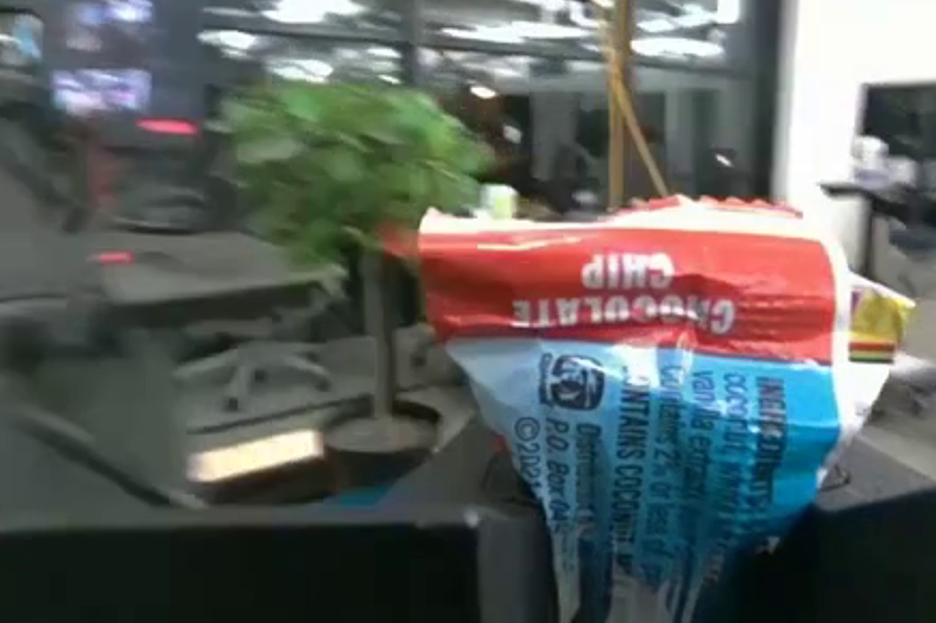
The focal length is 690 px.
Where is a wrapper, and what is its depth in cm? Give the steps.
Location: (643, 326)
Endpoints: (490, 423), (872, 399)
Size in the image = √((872 − 490)² + (423 − 399)²) = 383 px
Real size ≈ 3.5 cm
Depth = focal length × real size / size in the image = 690 × 3.5 / 383 = 6.3 cm
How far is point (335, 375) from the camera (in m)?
3.319
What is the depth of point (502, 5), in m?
3.843
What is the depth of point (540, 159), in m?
4.053
